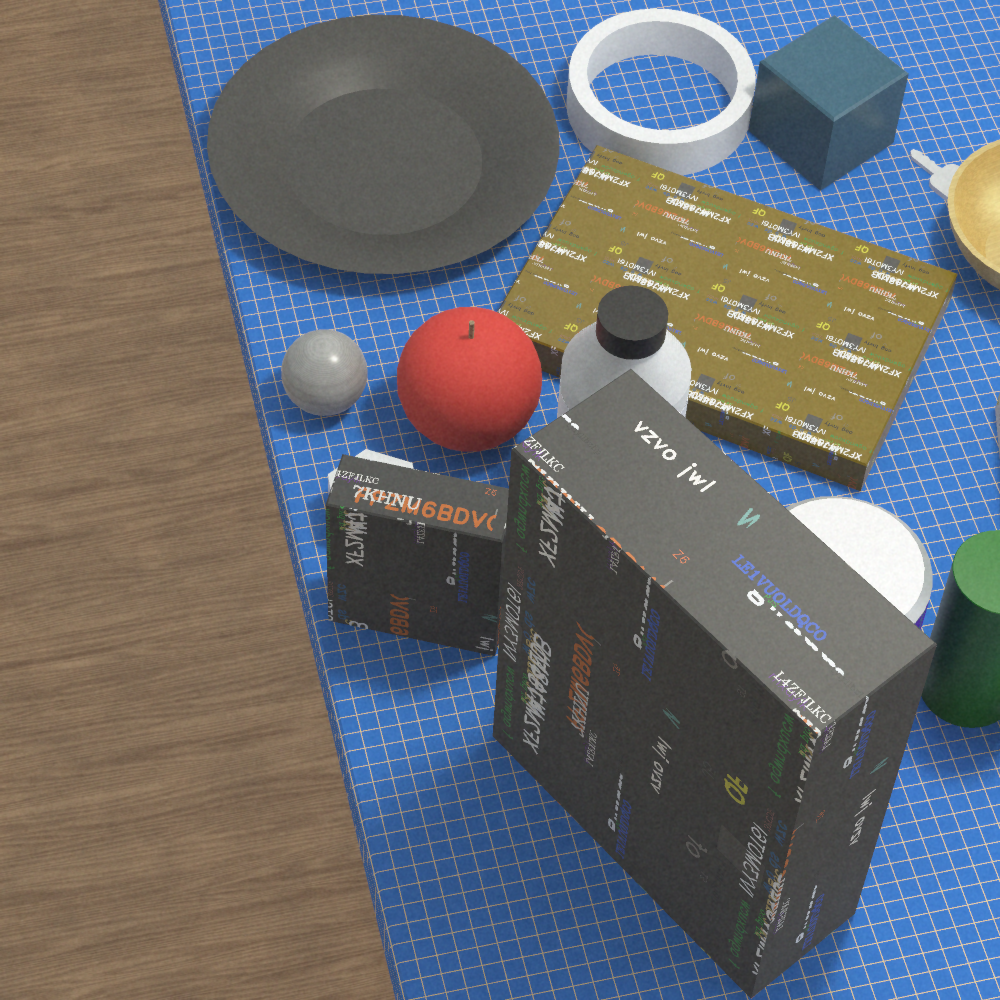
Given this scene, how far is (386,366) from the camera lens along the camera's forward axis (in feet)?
4.267

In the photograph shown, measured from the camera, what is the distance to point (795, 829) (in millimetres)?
1003

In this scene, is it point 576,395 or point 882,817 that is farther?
point 576,395

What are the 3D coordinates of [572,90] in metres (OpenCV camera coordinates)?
(0.036, -0.205, 1.377)

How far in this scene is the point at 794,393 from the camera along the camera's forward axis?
1273 millimetres

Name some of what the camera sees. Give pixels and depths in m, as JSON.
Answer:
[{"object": "ball", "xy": [324, 372], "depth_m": 1.252}]

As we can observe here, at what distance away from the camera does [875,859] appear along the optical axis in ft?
3.794

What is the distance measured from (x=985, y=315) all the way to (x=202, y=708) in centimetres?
108.8

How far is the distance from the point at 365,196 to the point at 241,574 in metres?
1.029

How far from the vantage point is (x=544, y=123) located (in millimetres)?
1371

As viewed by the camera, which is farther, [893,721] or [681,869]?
[681,869]

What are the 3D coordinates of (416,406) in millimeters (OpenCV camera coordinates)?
(-38, -42, 1240)

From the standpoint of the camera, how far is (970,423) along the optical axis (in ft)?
4.243

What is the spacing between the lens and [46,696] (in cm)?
227.4

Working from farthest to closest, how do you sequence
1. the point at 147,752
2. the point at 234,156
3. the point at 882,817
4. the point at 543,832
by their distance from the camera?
the point at 147,752 > the point at 234,156 > the point at 543,832 > the point at 882,817

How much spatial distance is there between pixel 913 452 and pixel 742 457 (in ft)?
0.263

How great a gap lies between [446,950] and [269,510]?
1.291 m

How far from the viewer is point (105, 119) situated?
8.705ft
